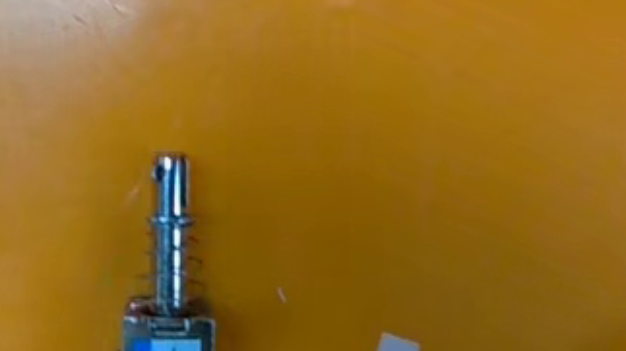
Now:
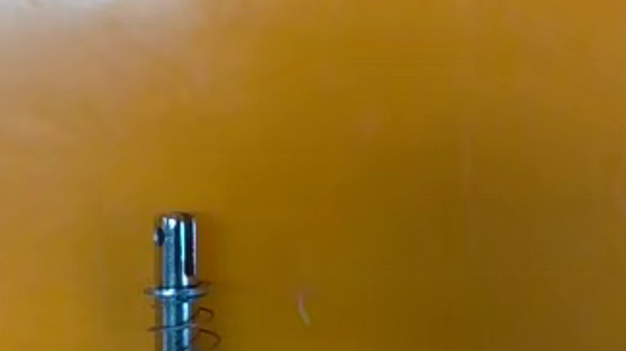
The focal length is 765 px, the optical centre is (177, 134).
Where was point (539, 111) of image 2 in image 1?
[483, 154]
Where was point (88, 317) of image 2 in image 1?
[98, 290]
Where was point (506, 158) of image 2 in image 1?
[454, 189]
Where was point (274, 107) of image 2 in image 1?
[272, 129]
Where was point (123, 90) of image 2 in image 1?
[147, 102]
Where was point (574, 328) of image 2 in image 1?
[494, 332]
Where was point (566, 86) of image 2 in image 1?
[506, 136]
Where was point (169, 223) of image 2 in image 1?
moved
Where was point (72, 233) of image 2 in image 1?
[92, 218]
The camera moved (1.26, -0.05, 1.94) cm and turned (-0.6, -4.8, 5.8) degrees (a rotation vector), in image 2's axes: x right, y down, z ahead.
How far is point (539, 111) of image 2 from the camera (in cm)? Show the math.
Match in image 1: (483, 154)
Lens distortion: small
Corrected for the turn = (483, 154) rotated by (0.6, 4.8, -5.8) degrees = (560, 111)
Parallax in x = 560 - 539 = 21 px
Pixels from centre = 560 - 177 = 383 px
Depth = (focal length * move right - pixels from centre * move ahead) / parallax = (765 * 1.26 - 383 * 1.94) / 21 = (963.9 - 743.02) / 21 = 220.88 / 21 = 10.5 cm
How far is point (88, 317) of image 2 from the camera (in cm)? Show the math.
Match in image 1: (98, 290)
Lens distortion: small
Corrected for the turn = (98, 290) rotated by (0.6, 4.8, -5.8) degrees = (178, 285)
Parallax in x = 178 - 88 = 90 px
Pixels from centre = 178 - 177 = 1 px
Depth = (focal length * move right - pixels from centre * move ahead) / parallax = (765 * 1.26 - 1 * 1.94) / 90 = (963.9 - 1.94) / 90 = 961.96 / 90 = 10.7 cm
